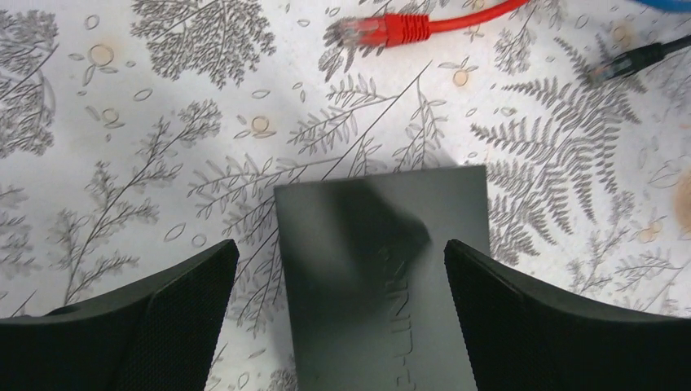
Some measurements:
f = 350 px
Comparing how far point (150, 70) and point (411, 63) are from the camera, the farther is point (411, 63).
From point (125, 120) to point (239, 94) it is 0.05 m.
The distance from the camera to point (653, 230) is 0.22 m.
The camera's distance to point (78, 195) comes out to 0.15 m.
